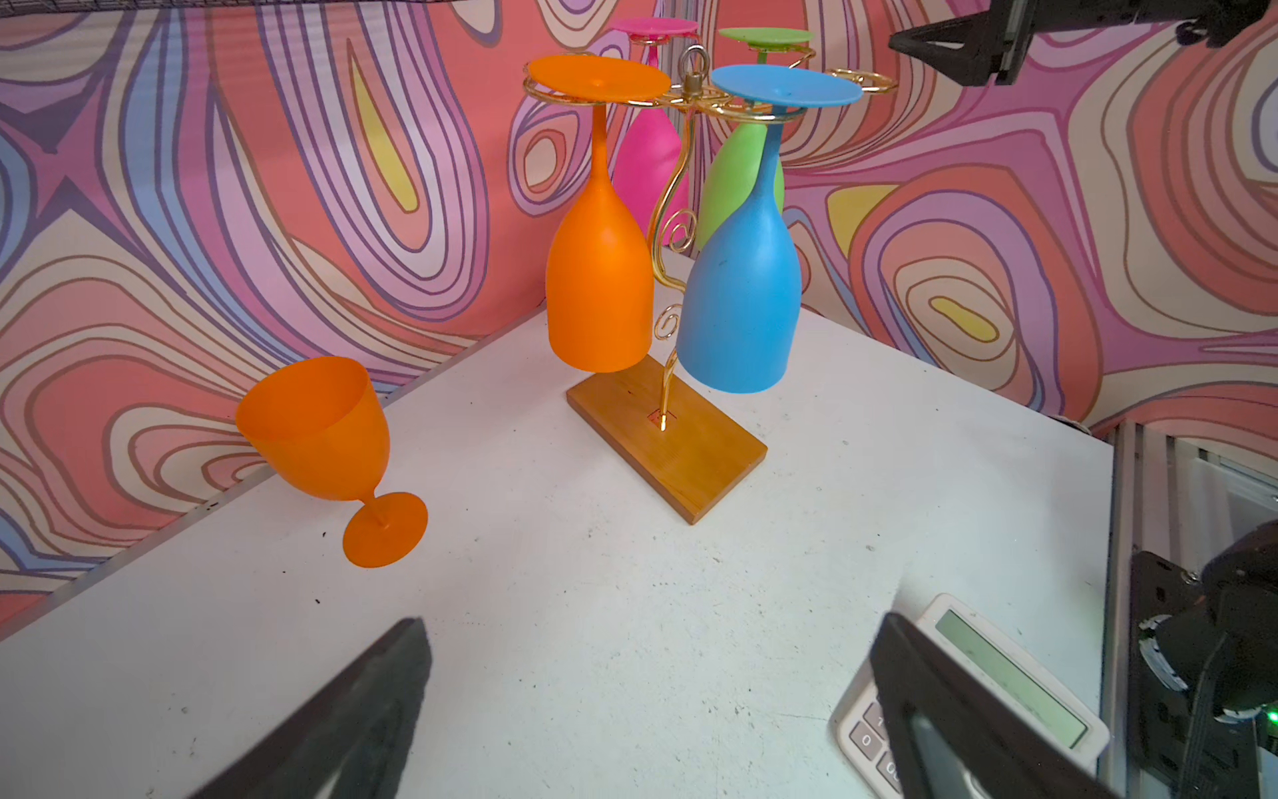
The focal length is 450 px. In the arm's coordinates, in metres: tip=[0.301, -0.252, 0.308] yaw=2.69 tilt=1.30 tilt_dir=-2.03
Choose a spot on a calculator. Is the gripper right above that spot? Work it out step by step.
Calculator: pixel (969, 639)
Spot straight below the gripper: below the picture
Error right in the picture ≈ 0.265 m
Error up in the picture ≈ 0.098 m
Picture right, in the arm's axes = (cos(yaw), sin(yaw)) = (cos(2.69), sin(2.69)) = (-0.900, 0.436)
Picture up, in the arm's axes = (-sin(yaw), cos(yaw)) = (-0.436, -0.900)
Move = error right × picture right + error up × picture up = 0.265 × (-0.900, 0.436) + 0.098 × (-0.436, -0.900) = (-0.281, 0.027) m
New position = tip + move = (0.301, -0.252) + (-0.281, 0.027) = (0.020, -0.225) m
Length of the move = √((-0.281)² + 0.027²) = 0.282 m
Lined up (within 0.02 m)? 0.282 ≥ 0.02, so no
